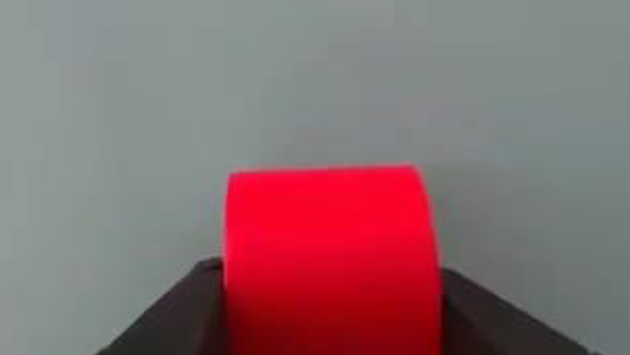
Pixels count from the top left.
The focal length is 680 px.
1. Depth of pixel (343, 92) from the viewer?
11.5cm
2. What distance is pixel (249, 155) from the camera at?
11.3cm
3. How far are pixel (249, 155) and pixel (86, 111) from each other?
3.0cm
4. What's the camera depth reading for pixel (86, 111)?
11.5cm
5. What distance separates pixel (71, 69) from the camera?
11.6cm
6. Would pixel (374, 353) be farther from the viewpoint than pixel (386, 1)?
no
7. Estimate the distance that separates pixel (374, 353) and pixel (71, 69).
7.1cm
